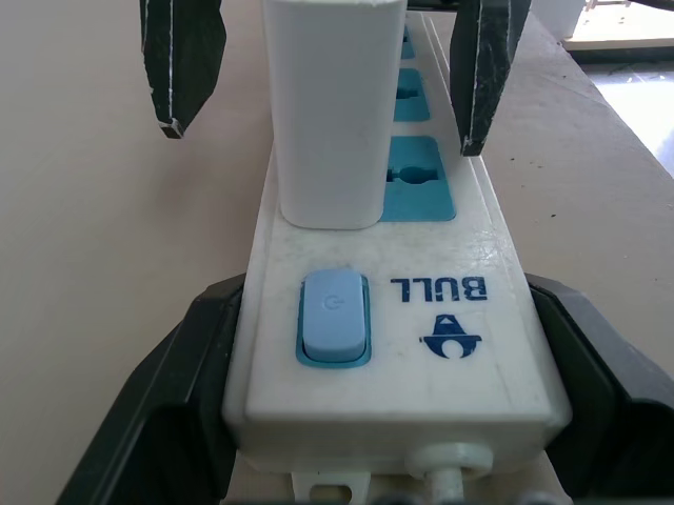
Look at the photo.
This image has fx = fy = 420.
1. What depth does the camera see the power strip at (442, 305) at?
7.8 centimetres.
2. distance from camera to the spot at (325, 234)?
9.1 centimetres.
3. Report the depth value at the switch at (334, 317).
7.3 centimetres.
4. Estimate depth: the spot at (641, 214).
14.1 centimetres.
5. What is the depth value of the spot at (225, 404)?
6.7 centimetres.
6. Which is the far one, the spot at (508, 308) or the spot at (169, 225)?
The spot at (169, 225).
